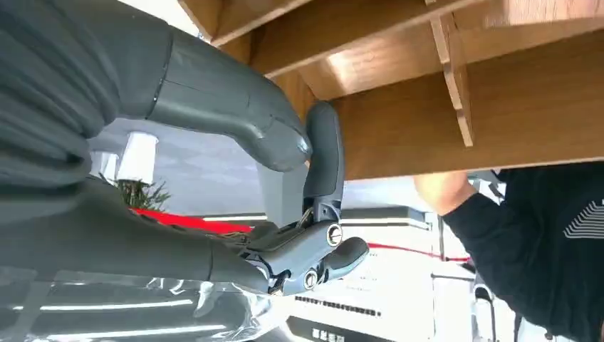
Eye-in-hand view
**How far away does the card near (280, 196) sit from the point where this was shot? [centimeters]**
129.4

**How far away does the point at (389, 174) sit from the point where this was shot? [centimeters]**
18.5

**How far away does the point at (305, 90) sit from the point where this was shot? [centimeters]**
20.7

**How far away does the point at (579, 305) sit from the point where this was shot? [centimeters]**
52.1

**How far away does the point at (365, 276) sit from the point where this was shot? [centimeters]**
516.9

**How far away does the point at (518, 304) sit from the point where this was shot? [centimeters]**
58.0

